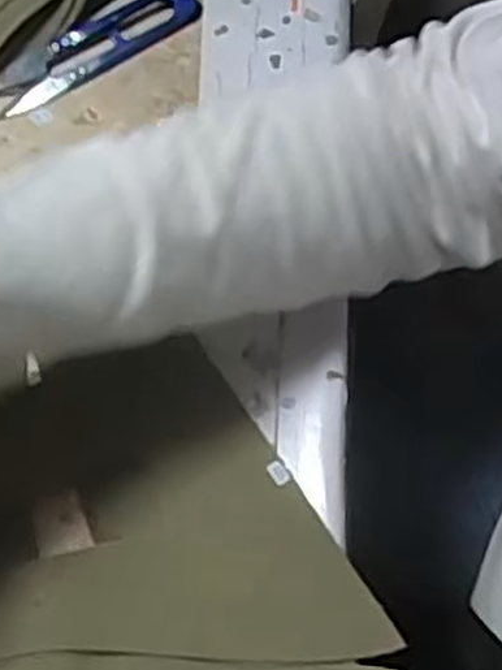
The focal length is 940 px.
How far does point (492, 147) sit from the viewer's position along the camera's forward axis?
29.3 centimetres

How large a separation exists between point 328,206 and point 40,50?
189mm

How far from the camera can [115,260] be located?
276 millimetres

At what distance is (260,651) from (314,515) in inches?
1.96

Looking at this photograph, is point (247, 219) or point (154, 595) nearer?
point (247, 219)

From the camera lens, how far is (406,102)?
0.315 metres

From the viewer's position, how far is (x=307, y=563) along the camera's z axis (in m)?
0.333

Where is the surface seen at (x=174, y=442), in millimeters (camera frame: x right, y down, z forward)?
(-27, 40, 353)

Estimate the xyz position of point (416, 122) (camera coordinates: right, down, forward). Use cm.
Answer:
(5.7, -7.2, 31.4)

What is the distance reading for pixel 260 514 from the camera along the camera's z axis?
34.2cm

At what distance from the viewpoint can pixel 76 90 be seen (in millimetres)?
422

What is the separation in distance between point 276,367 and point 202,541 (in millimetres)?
74

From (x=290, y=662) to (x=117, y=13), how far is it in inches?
11.44

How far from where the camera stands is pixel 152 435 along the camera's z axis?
35.3 cm

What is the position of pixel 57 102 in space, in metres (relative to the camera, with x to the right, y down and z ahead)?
(-0.085, -0.103, 0.422)

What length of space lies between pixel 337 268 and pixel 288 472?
0.256 ft

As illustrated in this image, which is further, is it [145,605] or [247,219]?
[145,605]

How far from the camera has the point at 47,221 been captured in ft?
0.877

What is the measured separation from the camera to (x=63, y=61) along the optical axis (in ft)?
1.409
